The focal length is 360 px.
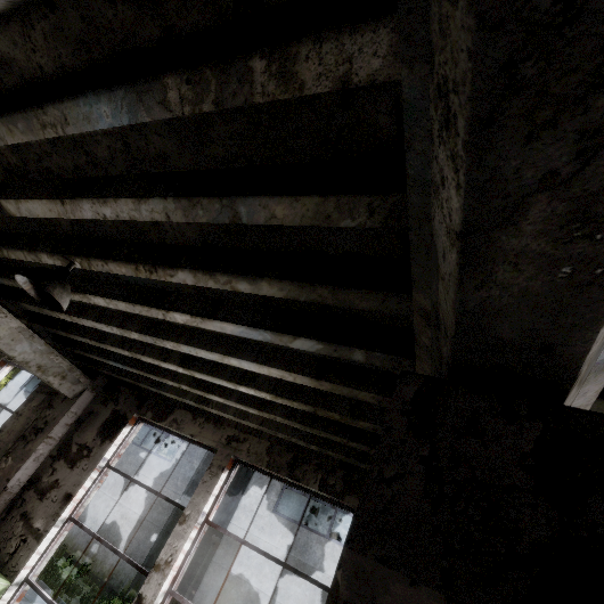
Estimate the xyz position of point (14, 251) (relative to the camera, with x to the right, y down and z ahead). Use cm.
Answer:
(-280, -49, 340)

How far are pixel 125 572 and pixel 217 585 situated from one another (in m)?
3.88

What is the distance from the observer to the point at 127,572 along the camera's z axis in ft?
43.0

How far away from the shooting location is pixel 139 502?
49.0 feet

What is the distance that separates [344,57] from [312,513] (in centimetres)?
2331

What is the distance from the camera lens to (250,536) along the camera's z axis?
13040 millimetres

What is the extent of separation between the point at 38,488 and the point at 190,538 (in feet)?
9.01

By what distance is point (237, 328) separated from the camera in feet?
8.79

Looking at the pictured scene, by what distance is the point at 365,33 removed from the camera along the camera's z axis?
105 centimetres

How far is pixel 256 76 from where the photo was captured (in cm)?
125

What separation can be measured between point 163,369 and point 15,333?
7.50ft

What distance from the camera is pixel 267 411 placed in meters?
3.86

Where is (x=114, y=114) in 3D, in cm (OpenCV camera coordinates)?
(-84, -83, 162)

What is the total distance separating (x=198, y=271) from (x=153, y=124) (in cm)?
86

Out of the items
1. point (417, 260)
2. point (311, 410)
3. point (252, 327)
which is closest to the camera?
point (417, 260)

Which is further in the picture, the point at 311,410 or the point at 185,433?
the point at 185,433

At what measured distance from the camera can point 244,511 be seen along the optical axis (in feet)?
44.9

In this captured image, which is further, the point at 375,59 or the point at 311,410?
the point at 311,410

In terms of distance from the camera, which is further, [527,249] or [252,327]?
[252,327]

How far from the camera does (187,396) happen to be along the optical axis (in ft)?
16.1

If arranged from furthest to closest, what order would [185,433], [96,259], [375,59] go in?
1. [185,433]
2. [96,259]
3. [375,59]

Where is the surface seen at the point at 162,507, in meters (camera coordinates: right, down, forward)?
(-5.85, 8.60, 14.53)

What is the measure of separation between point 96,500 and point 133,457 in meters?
2.25
